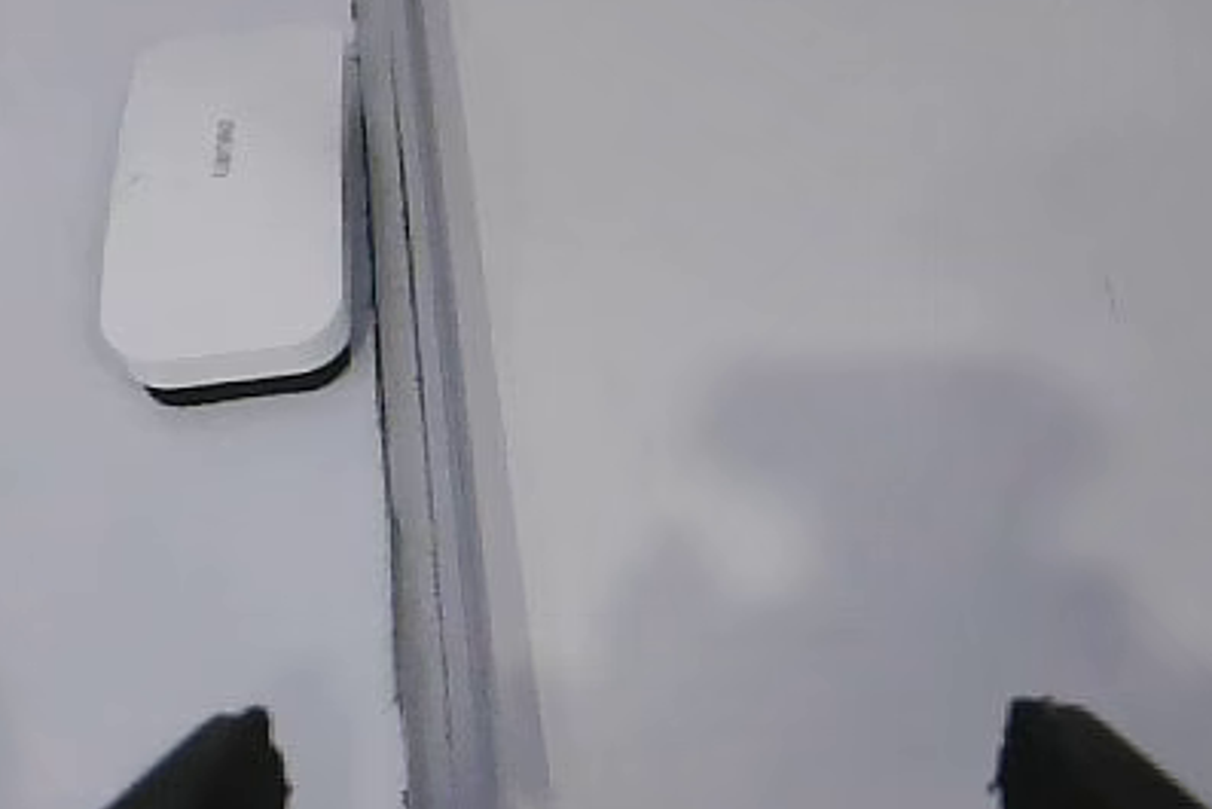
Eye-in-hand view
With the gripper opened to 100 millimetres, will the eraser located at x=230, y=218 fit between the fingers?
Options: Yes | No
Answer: Yes
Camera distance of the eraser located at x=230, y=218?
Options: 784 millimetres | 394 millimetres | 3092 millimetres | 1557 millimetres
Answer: 394 millimetres
